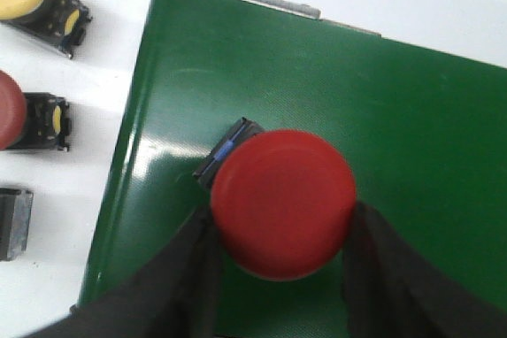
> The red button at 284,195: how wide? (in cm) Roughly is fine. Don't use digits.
four centimetres
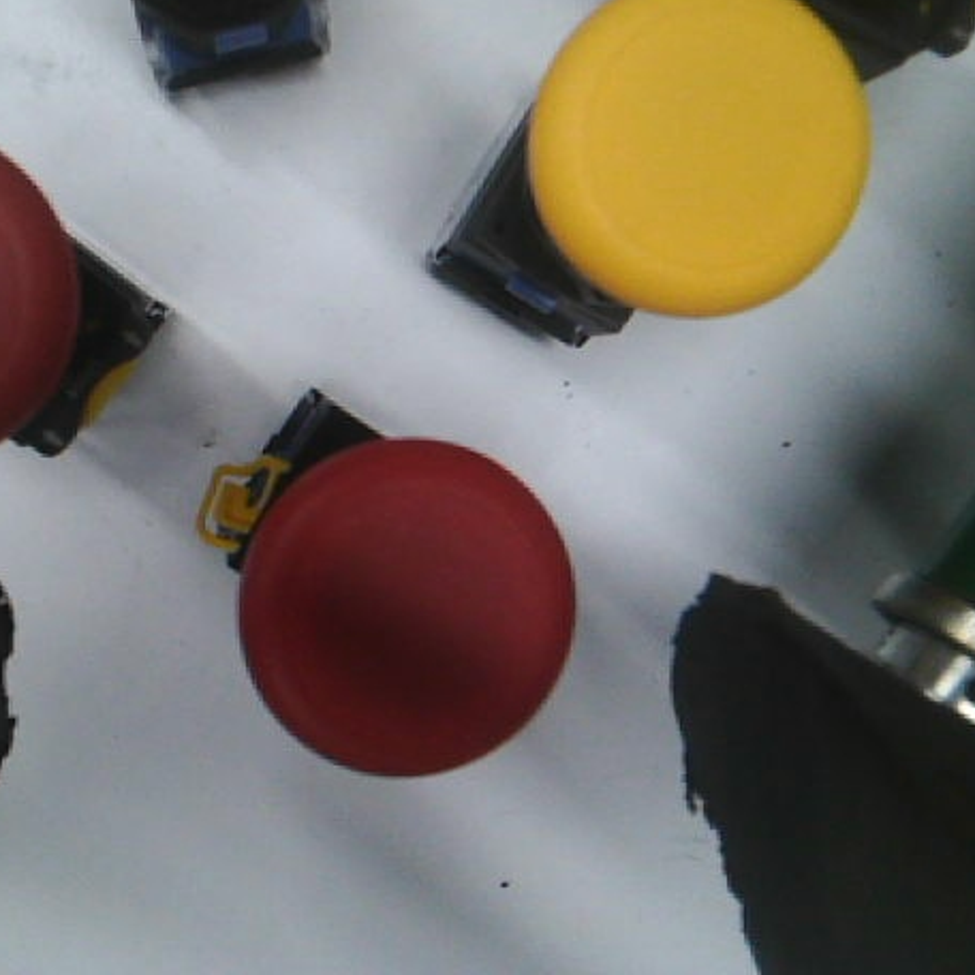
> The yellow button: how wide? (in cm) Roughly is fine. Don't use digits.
four centimetres
